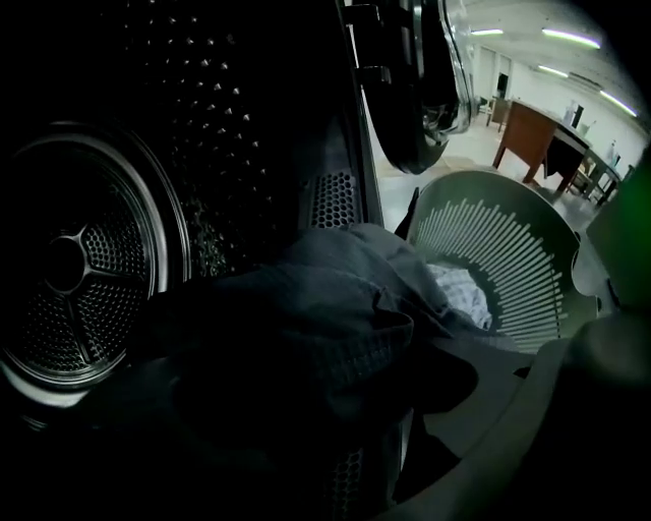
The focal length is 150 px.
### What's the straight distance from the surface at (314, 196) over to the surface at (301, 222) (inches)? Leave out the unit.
1.1

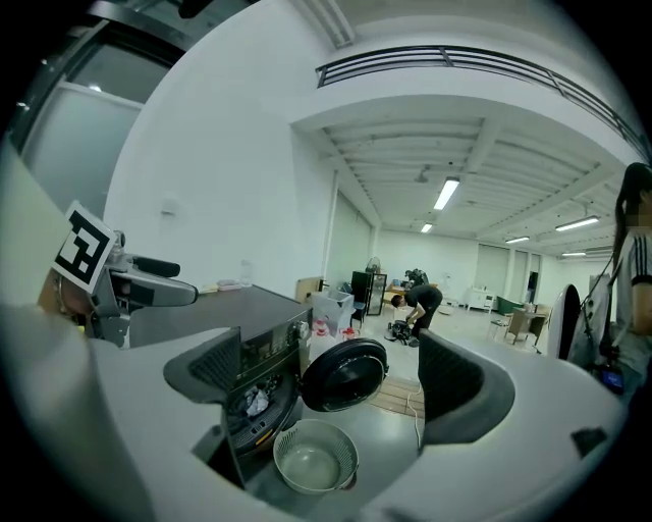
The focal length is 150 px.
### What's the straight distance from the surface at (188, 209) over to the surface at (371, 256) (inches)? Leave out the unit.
208.1

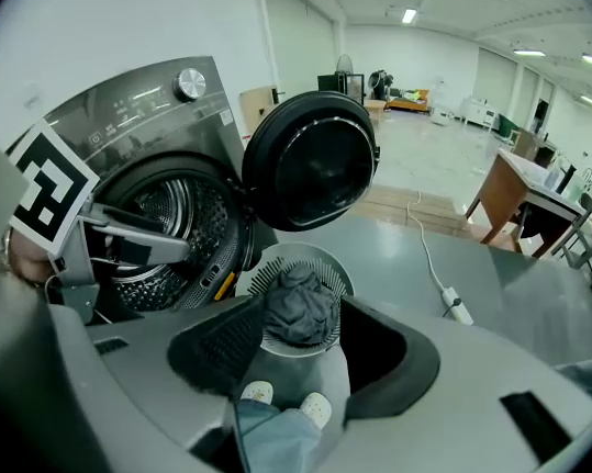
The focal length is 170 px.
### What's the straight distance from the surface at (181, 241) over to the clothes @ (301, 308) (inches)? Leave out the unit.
19.2

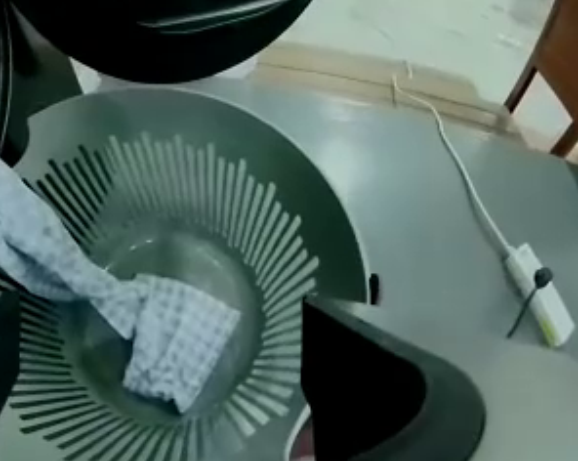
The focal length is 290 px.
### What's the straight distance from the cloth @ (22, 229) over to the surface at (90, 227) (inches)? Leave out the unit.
7.0

